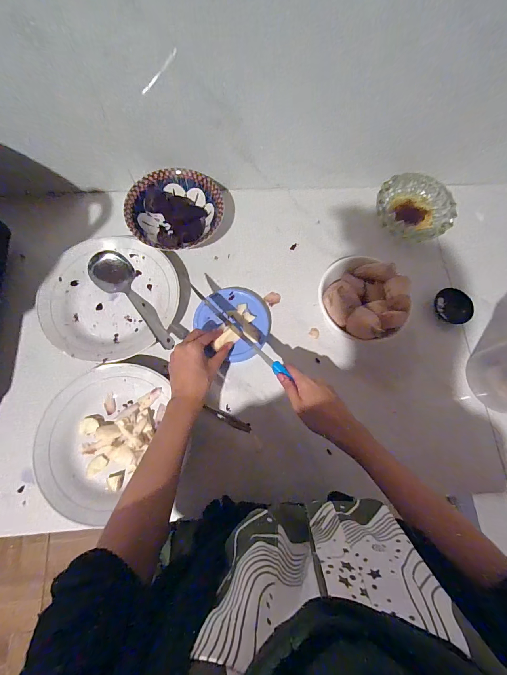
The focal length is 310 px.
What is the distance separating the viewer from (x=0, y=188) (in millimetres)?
512

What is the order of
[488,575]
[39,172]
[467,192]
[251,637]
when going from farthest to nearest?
[467,192]
[39,172]
[488,575]
[251,637]

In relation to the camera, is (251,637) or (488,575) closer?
(251,637)

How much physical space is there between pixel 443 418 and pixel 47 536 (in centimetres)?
123.5

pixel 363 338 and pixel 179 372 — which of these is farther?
pixel 363 338

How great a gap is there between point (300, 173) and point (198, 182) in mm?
208

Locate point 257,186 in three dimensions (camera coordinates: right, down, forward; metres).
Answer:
(0.008, -0.300, 0.611)

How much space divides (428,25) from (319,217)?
34.0 centimetres

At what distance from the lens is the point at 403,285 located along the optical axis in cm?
49.2

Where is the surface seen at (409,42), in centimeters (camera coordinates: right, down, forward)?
(26.9, -51.0, 53.0)

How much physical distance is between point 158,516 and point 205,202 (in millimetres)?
508

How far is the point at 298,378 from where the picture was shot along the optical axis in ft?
1.404

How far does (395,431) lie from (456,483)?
11.3 cm

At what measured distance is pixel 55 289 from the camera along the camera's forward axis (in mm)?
503

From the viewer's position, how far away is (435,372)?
528mm

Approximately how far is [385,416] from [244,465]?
0.247 m

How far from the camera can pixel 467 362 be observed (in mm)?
532

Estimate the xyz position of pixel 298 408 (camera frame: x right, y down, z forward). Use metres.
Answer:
(0.060, 0.096, 0.413)

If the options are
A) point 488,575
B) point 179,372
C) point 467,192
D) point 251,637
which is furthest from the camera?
point 467,192

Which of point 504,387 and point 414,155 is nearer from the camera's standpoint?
point 504,387

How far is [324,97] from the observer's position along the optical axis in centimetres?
56.9

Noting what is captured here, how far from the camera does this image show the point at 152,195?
1.848 feet

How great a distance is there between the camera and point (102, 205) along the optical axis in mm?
593
